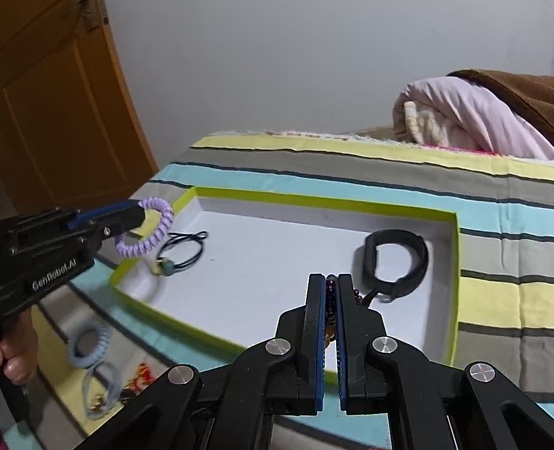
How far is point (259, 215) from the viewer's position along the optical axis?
12.95 inches

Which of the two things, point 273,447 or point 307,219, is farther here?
point 307,219

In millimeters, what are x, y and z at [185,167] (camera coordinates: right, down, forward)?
(-146, -87, 469)

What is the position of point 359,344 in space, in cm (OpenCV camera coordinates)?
(2.2, 3.4, 8.1)

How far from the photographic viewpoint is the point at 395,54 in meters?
1.102

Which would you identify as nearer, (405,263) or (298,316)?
(298,316)

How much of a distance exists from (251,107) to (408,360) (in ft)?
4.347

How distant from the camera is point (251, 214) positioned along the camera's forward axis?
333 mm

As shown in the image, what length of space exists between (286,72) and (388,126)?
53.5 cm

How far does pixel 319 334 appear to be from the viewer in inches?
3.43

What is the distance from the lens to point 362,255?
261mm

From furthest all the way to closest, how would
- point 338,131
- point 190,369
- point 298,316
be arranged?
point 338,131, point 298,316, point 190,369

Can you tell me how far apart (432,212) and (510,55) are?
1.508 meters

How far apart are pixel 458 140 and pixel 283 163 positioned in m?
0.354

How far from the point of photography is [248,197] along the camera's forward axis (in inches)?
12.73

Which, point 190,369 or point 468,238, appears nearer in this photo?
point 190,369

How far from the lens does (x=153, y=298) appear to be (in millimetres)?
277

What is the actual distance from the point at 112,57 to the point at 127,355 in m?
0.937

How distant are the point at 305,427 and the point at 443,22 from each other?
1.452m

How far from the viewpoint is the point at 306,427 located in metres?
0.168

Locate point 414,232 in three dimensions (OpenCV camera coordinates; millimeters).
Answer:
(119, 8, 255)

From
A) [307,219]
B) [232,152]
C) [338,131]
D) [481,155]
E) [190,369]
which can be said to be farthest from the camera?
[338,131]

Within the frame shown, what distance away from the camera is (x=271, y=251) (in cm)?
29.1
